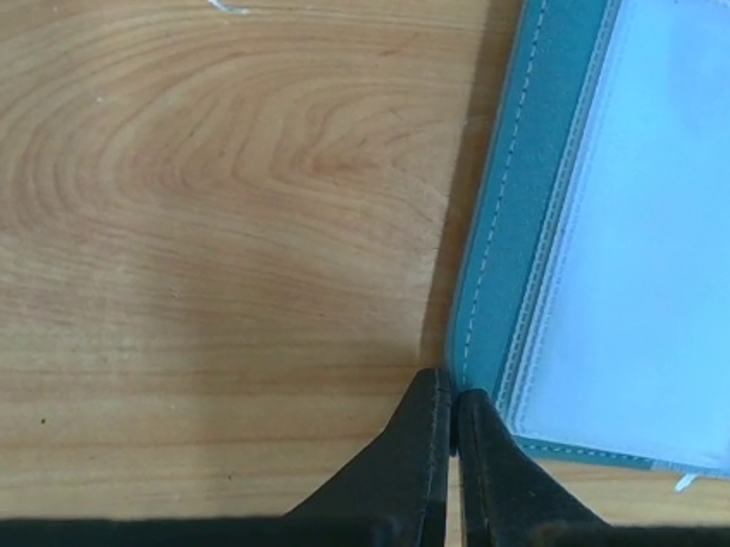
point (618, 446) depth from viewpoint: 0.154 metres
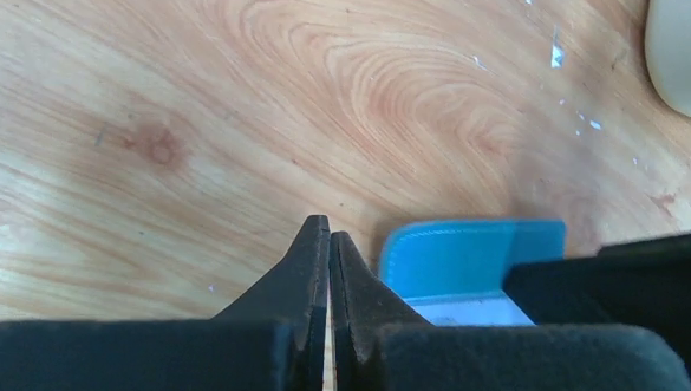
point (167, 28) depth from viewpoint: 0.140 metres
